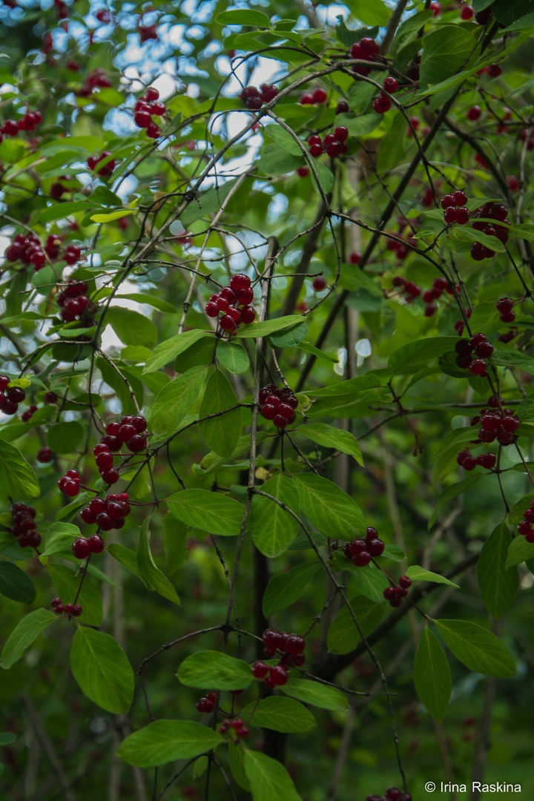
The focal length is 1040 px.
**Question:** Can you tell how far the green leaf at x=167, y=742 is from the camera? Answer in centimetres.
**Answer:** It's roughly 50.0 centimetres from the lens.

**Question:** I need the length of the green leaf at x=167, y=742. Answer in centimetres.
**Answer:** Somewhere around 5.0 centimetres.

